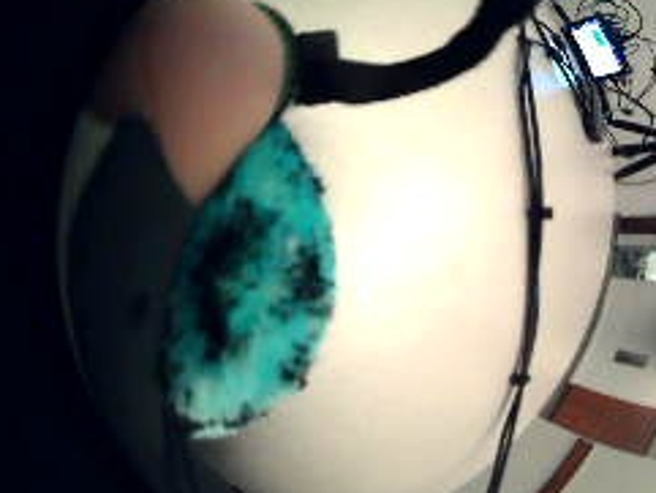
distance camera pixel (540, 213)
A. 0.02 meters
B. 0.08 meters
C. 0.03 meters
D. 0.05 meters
B.

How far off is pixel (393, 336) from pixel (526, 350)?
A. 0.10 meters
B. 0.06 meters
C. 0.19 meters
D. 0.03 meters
A.

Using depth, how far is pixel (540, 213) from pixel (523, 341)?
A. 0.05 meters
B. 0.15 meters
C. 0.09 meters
C.

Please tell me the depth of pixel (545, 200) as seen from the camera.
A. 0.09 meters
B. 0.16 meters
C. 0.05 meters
A.

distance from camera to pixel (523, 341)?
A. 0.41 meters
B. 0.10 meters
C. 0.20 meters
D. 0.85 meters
B.

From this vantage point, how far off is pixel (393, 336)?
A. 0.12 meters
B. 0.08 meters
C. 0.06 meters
B.

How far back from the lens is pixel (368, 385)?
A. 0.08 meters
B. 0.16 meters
A.

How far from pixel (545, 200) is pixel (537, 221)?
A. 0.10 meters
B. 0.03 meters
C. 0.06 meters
B.

